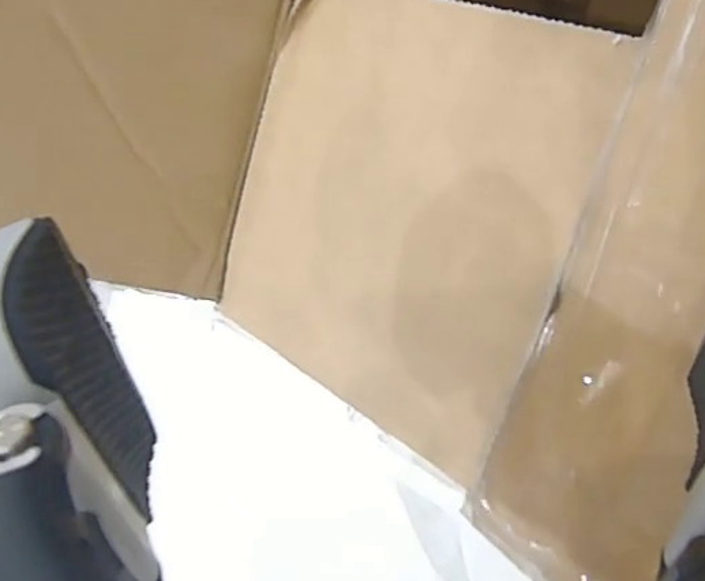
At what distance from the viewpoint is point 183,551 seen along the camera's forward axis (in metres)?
0.540

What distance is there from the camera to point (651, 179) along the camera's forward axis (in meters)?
0.131

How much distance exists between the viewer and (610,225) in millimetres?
137

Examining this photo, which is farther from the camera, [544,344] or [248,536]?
[248,536]

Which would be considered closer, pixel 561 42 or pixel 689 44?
pixel 689 44

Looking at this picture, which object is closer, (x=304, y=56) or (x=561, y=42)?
(x=561, y=42)

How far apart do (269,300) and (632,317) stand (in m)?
0.121

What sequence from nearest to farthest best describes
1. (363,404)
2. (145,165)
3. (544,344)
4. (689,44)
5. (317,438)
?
(689,44) → (544,344) → (363,404) → (145,165) → (317,438)

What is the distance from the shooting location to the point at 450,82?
6.67 inches

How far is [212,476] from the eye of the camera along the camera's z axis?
20.14 inches

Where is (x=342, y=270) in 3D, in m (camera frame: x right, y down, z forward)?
(-0.003, -0.006, 0.197)

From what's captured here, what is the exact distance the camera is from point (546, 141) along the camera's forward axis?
0.152 meters

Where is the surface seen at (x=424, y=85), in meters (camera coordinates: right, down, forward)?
(0.020, -0.057, 0.175)

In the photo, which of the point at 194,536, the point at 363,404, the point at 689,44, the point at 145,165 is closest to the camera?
the point at 689,44

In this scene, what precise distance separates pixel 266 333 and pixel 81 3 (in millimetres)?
134

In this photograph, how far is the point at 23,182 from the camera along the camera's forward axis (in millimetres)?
246

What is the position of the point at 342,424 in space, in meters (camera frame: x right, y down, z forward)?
(-0.005, 0.085, 0.422)

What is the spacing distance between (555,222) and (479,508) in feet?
0.239

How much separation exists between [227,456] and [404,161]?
370 mm

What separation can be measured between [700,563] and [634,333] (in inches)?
2.66

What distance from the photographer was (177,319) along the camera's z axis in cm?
53.4

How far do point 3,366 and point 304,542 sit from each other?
39.1 centimetres

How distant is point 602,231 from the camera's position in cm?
13.8
